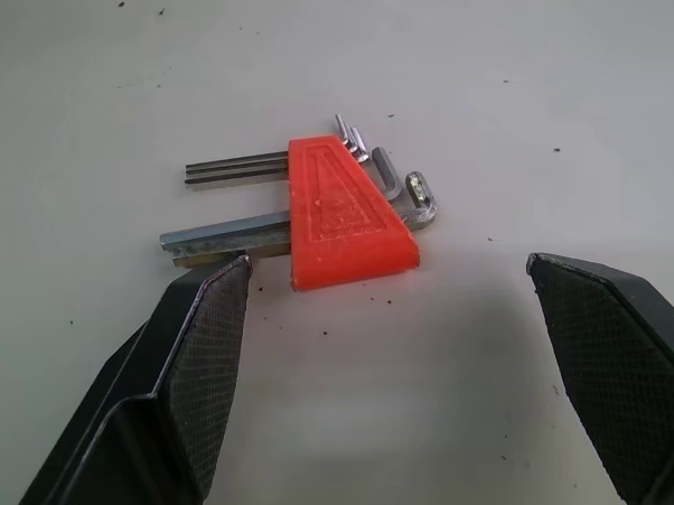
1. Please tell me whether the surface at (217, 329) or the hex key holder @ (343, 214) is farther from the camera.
hex key holder @ (343, 214)
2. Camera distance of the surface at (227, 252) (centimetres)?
11.5
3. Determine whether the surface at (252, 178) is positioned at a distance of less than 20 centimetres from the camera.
yes
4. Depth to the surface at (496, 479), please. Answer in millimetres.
86
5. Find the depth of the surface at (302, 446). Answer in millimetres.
91
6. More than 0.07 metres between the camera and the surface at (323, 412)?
yes
